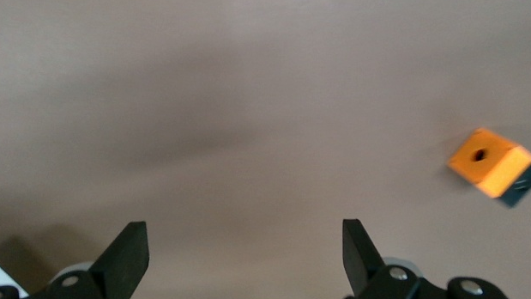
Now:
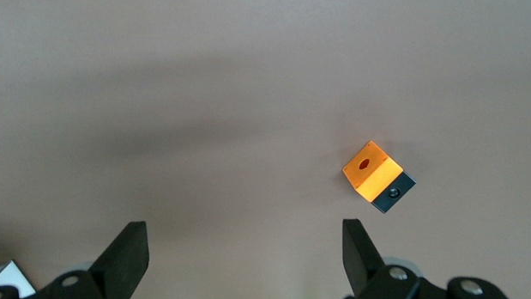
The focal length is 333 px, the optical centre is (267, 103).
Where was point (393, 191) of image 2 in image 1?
[519, 183]
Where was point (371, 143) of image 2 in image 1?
[481, 130]
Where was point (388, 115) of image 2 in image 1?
[497, 98]
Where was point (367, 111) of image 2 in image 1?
[474, 95]
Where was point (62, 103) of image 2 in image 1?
[138, 118]
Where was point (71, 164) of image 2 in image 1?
[152, 183]
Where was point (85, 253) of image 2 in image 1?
[172, 276]
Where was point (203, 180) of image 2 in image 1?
[295, 187]
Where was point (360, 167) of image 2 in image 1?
[474, 159]
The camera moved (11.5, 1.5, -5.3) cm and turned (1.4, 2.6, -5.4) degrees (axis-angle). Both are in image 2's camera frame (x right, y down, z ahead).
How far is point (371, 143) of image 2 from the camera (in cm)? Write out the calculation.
Same point in image 1: (481, 130)
Lens distortion: small
Without the rotation = (481, 130) rotated by (-1.4, -2.6, 5.4) degrees = (457, 156)
Shift in x = 457 - 371 = 86 px
Pixels from centre = 457 - 267 = 190 px
Depth = (focal length * move right - pixels from centre * move ahead) / shift = (333 * 11.5 - 190 * (-5.3)) / 86 = (3829.5 - (-1007)) / 86 = 4836.5 / 86 = 56.2 cm
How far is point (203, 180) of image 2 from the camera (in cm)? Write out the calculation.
Same point in image 1: (295, 187)
Lens distortion: small
Without the rotation = (295, 187) rotated by (-1.4, -2.6, 5.4) degrees = (272, 197)
Shift in x = 272 - 203 = 69 px
Pixels from centre = 272 - 267 = 5 px
Depth = (focal length * move right - pixels from centre * move ahead) / shift = (333 * 11.5 - 5 * (-5.3)) / 69 = (3829.5 - (-26.5)) / 69 = 3856 / 69 = 55.9 cm
